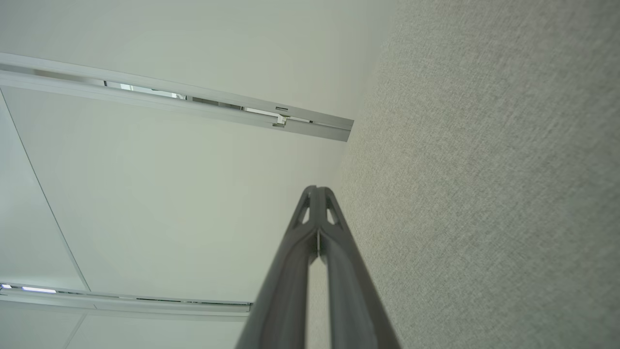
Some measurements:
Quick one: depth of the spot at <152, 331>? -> approx. 858 millimetres
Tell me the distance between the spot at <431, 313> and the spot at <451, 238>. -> approx. 63 millimetres
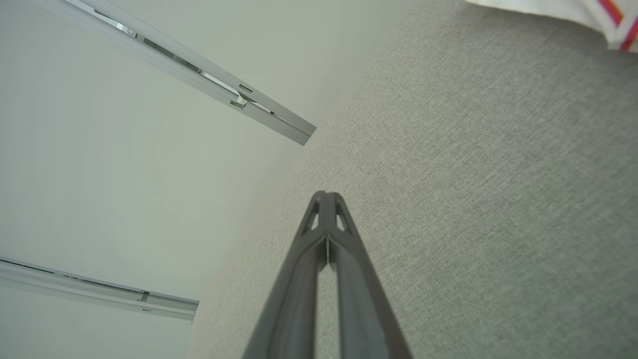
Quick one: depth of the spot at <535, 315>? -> approx. 105 millimetres
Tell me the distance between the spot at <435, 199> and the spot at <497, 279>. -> approx. 59 millimetres
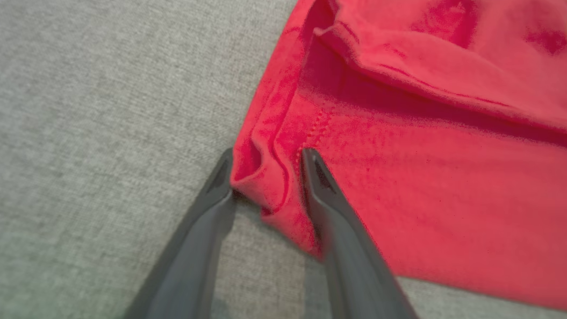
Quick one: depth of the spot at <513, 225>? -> approx. 113 millimetres
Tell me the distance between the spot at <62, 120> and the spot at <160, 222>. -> approx. 44 millimetres
